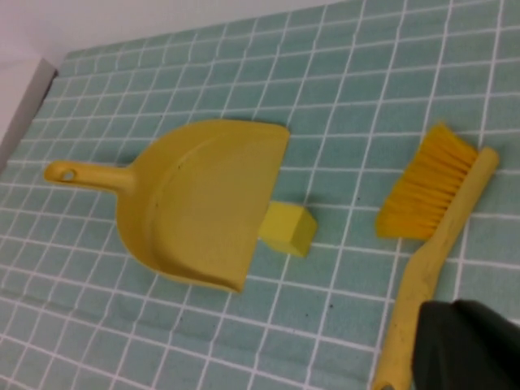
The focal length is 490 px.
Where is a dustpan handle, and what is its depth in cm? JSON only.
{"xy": [75, 174], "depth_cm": 53.3}
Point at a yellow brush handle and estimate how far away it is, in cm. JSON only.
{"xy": [425, 264], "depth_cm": 37.2}
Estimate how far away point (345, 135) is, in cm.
49.2
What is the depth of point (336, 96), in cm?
52.1
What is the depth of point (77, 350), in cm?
51.3
